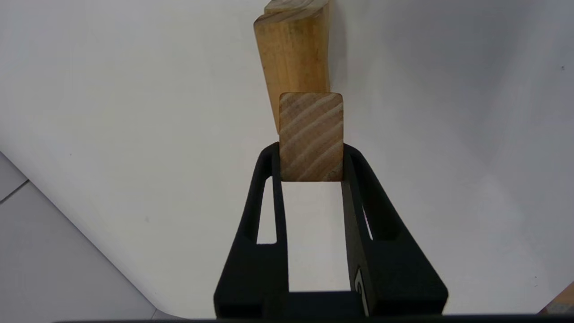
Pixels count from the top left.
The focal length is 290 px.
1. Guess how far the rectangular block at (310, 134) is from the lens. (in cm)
Around 11.0 cm
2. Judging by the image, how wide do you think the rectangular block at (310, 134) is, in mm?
Around 24 mm
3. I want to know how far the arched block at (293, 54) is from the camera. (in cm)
Around 12.5 cm
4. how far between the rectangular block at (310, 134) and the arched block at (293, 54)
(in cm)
Around 4.0 cm
